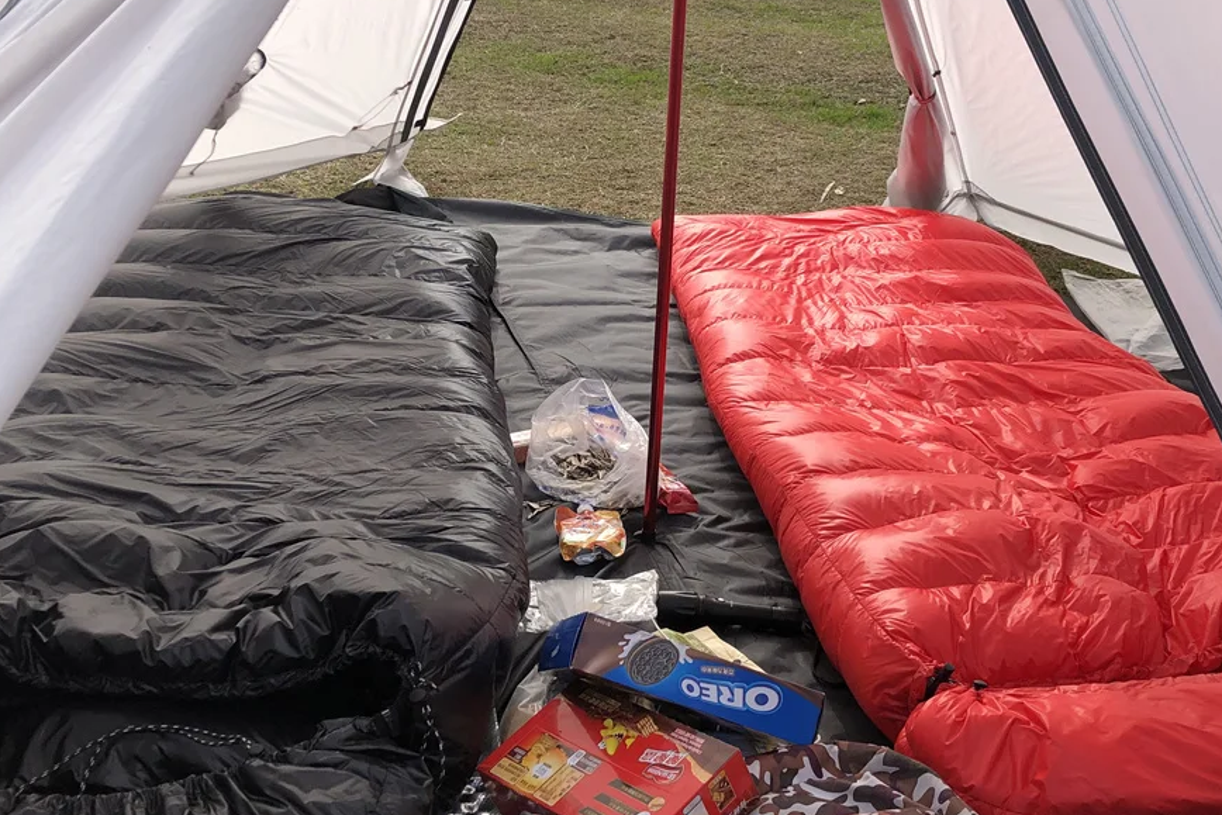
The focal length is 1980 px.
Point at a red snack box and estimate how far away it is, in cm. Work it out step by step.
Pixel: (621, 783)
Edges: (497, 749), (737, 814)
Size in pixels = sqrt((737 - 497)^2 + (814 - 749)^2) = 249 px
True size ≈ 18.1 cm
Depth = focal length * true size / size in pixels = 1980 * 18.1 / 249 = 143.9 cm
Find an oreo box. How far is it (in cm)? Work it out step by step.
Pixel: (682, 677)
Edges: (546, 635), (817, 722)
Size in pixels = sqrt((817 - 546)^2 + (722 - 635)^2) = 285 px
True size ≈ 21.8 cm
Depth = focal length * true size / size in pixels = 1980 * 21.8 / 285 = 151.5 cm
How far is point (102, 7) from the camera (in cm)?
126.8
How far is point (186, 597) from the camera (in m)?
1.431
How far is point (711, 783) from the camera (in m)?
1.435
